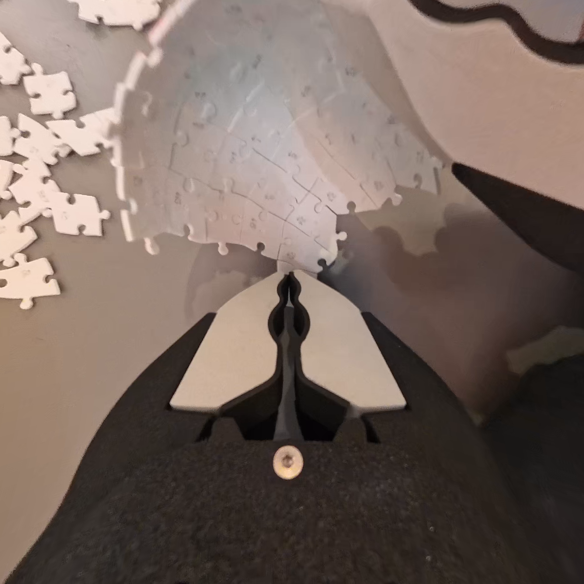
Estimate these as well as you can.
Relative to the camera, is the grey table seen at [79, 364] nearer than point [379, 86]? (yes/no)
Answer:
no
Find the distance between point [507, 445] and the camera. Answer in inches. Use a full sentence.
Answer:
The camera sees point [507, 445] at a depth of 5.9 in.
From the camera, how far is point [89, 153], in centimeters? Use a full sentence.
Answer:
The camera sees point [89, 153] at a depth of 15.9 cm.
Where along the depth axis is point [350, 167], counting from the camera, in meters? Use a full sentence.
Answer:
Looking through the camera, point [350, 167] is about 0.138 m away.
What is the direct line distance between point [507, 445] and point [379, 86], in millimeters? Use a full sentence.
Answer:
The straight-line distance between point [507, 445] and point [379, 86] is 204 mm.
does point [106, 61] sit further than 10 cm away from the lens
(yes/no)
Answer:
yes
